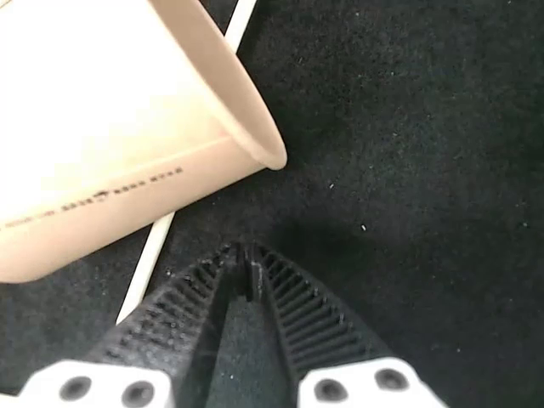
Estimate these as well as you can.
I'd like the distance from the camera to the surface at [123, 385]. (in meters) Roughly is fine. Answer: Roughly 0.07 m
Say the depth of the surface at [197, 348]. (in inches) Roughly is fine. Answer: Roughly 4 in
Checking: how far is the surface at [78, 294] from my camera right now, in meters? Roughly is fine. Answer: Roughly 0.17 m
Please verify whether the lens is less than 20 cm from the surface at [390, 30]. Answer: Yes
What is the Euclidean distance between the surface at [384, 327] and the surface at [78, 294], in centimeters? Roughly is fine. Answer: Roughly 13 cm
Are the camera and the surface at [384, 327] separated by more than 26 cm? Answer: No
